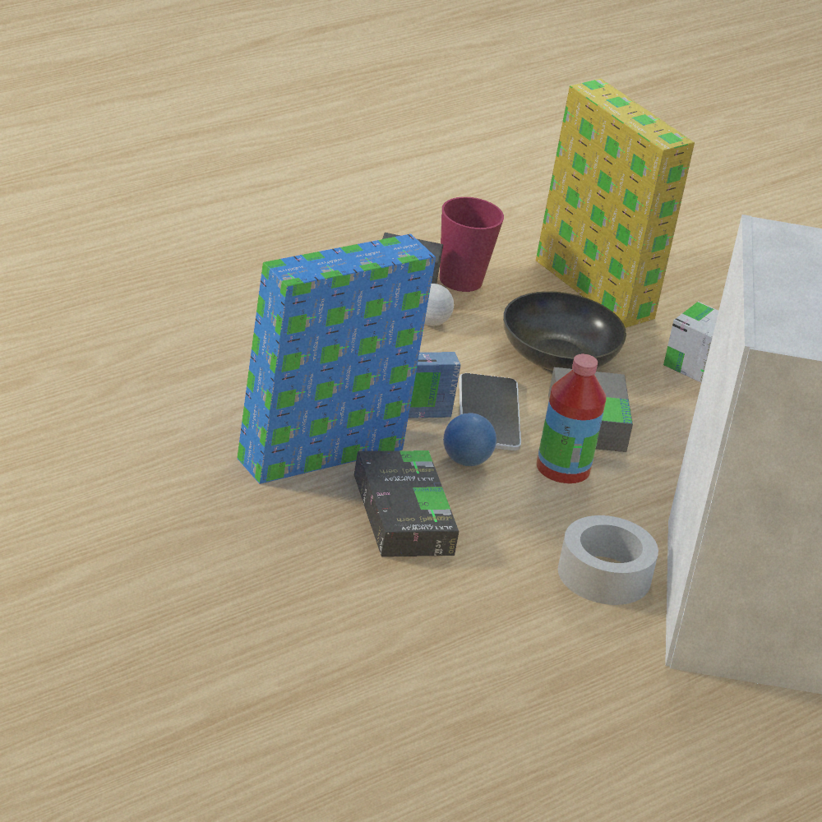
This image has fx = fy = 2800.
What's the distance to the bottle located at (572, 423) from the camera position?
~3.47 meters

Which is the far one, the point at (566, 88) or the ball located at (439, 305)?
The point at (566, 88)

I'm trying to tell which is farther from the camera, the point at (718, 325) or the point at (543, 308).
The point at (543, 308)

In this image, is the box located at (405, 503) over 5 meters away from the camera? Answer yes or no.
No

